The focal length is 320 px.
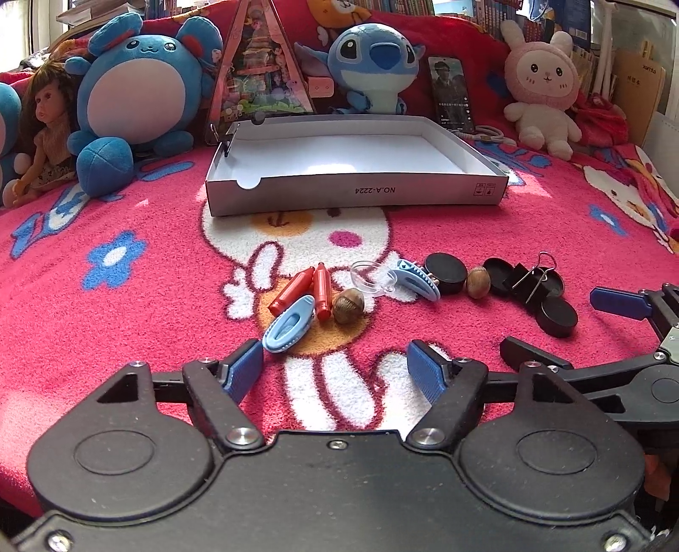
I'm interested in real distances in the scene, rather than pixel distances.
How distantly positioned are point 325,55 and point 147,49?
276mm

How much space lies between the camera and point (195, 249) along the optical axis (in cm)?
23.3

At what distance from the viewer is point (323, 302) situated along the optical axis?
182 mm

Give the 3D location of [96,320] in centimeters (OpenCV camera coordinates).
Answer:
(-16.6, 3.7, 16.9)

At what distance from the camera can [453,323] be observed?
0.190 m

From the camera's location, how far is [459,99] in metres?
0.509

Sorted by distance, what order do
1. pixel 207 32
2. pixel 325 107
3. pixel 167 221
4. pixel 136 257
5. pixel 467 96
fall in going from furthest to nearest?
pixel 467 96 > pixel 325 107 > pixel 207 32 > pixel 167 221 > pixel 136 257

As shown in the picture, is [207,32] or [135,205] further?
[207,32]

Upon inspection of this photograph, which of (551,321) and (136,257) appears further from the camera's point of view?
(136,257)

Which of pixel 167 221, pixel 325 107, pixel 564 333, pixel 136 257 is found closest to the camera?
pixel 564 333

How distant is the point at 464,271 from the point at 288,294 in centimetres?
12.3

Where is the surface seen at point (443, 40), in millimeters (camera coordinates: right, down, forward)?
(203, -435, 468)

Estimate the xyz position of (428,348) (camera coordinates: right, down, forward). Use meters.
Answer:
(0.041, 0.036, 0.134)

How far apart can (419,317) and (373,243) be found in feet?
0.249

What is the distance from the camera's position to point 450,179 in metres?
0.279

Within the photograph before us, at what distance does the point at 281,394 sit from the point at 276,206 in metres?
0.170

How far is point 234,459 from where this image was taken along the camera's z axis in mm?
51

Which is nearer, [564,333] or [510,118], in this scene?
[564,333]

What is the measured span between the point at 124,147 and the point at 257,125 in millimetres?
193

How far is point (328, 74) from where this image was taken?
0.433 metres

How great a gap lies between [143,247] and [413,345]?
8.76 inches

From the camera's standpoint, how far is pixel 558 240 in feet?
0.866

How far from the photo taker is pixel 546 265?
23.7cm
